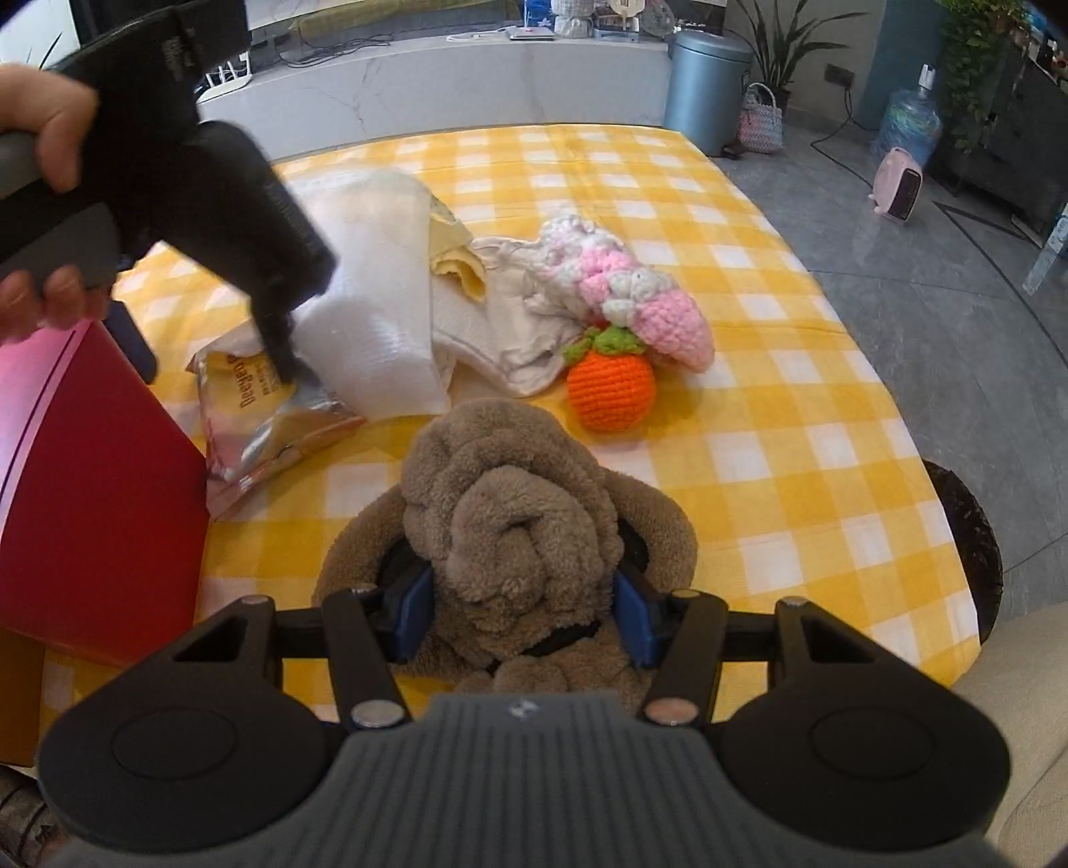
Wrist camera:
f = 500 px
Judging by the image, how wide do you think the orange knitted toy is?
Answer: About 38 millimetres.
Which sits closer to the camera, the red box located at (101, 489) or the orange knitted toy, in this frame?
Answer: The red box.
